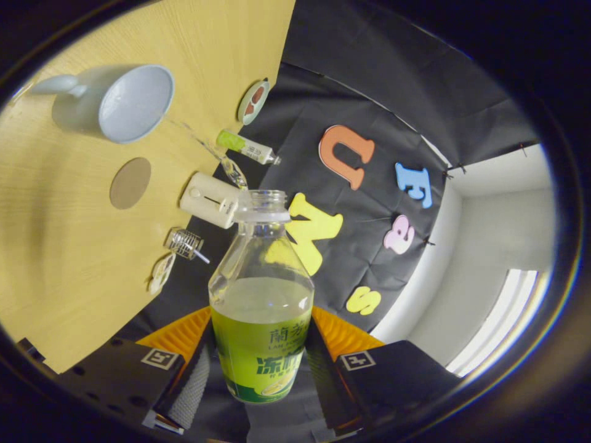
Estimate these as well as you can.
If I'm looking through this camera, how far away is the bottle at (261, 307)?
[A] 1.6 in [B] 3.2 in [C] 6.7 in

[B]

the spot at (352, 92) vs the spot at (278, 339), which is further away
[A] the spot at (352, 92) [B] the spot at (278, 339)

[A]

How far does the small tube at (246, 146) lie from the point of view of this shot?
[A] 72.3 in [B] 38.2 in [C] 20.2 in

[C]

I'd like to know the distance between the bottle at (261, 307) and the spot at (326, 108).
[A] 39.2 in [B] 20.9 in [C] 73.6 in

[A]

